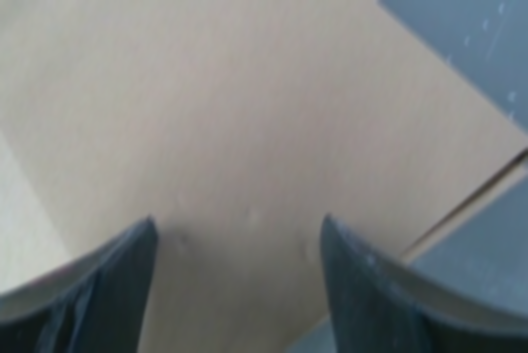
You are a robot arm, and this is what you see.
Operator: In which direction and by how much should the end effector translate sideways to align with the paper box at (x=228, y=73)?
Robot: 0.6 centimetres left, roughly.
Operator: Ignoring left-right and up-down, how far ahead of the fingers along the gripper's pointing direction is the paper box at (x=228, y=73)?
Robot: Close to 8.2 centimetres.
